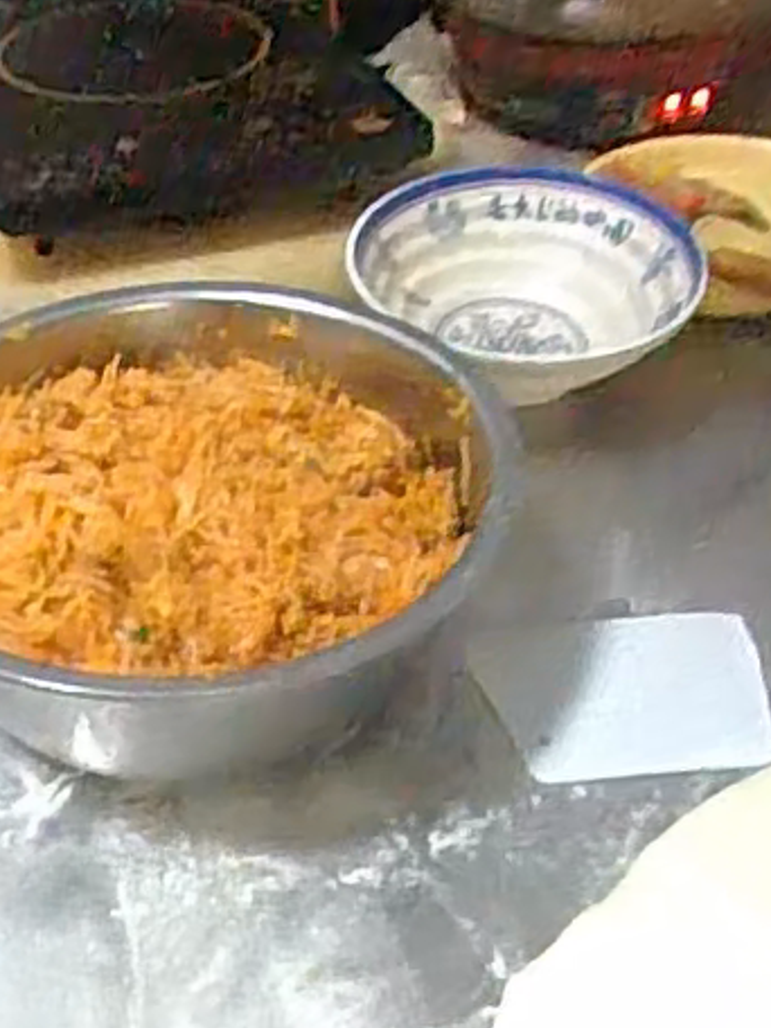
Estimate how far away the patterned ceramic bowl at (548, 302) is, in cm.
77.5
